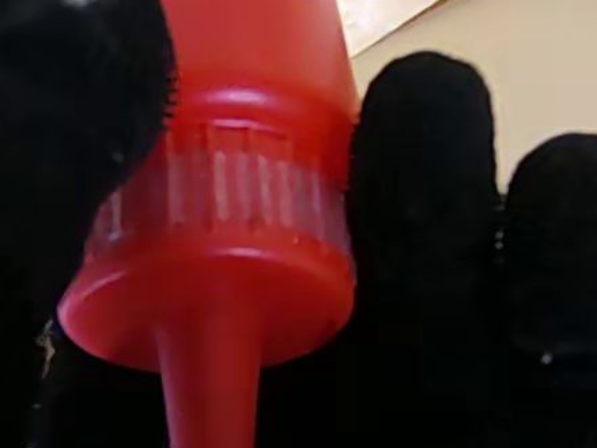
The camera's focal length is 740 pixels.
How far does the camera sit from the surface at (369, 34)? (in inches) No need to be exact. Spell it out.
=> Fourteen inches.
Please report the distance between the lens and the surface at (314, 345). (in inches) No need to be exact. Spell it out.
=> Four inches.
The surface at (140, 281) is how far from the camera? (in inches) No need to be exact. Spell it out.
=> Four inches.
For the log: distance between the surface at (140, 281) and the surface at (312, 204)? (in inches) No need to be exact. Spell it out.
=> One inch.
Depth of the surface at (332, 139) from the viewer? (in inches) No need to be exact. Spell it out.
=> Four inches.
